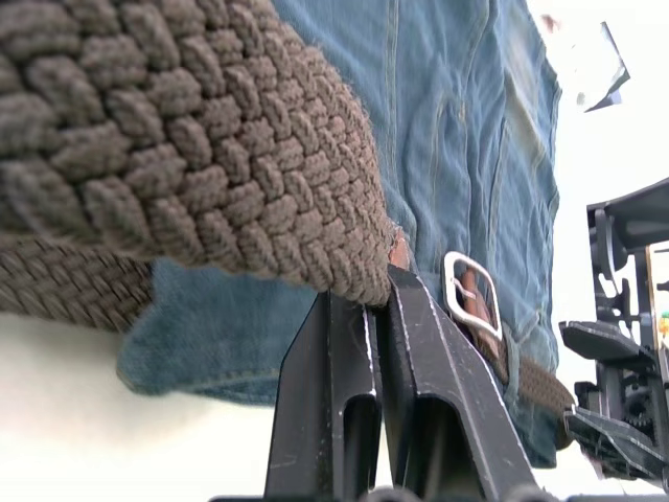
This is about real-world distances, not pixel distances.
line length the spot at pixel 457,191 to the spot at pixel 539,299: 0.200 m
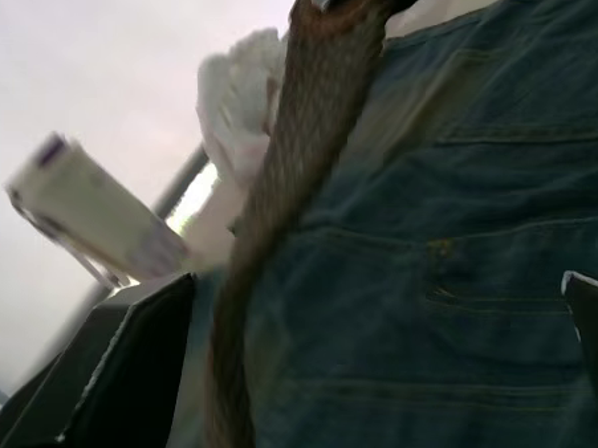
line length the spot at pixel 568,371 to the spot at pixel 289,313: 0.190 m
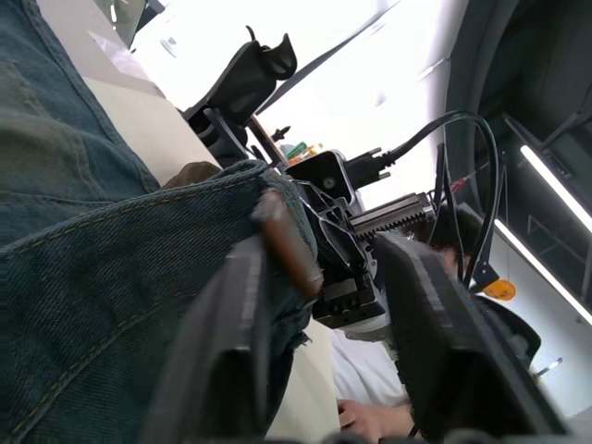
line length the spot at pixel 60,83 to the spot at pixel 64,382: 0.255 m
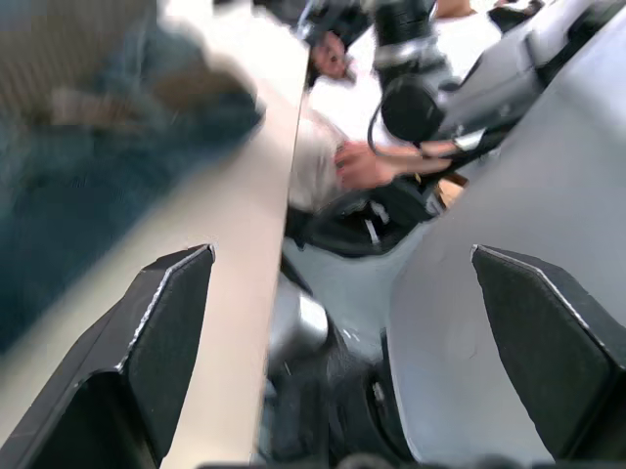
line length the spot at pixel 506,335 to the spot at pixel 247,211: 0.219 m
